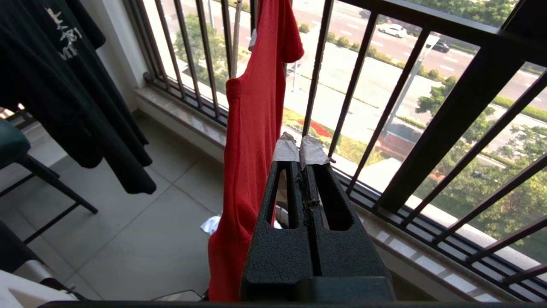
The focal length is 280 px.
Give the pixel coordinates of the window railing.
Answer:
[461,99]

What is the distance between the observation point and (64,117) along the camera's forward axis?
62.6 centimetres
